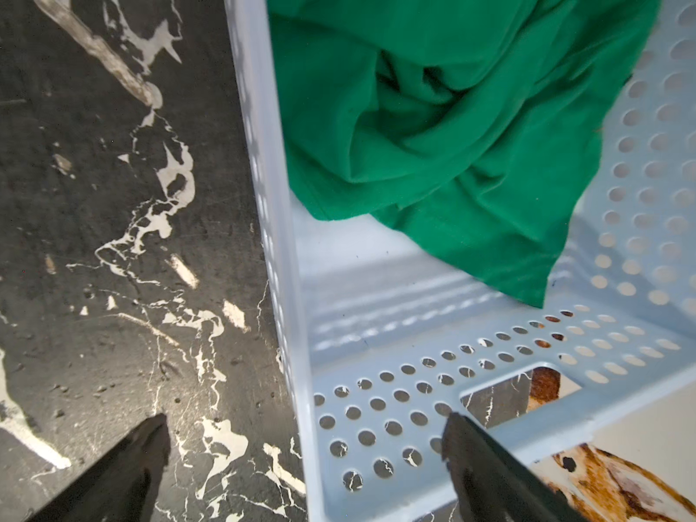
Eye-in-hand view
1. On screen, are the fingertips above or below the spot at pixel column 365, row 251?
Below
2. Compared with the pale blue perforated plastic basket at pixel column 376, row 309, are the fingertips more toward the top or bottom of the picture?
Bottom
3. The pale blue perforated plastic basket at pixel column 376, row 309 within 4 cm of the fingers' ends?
No
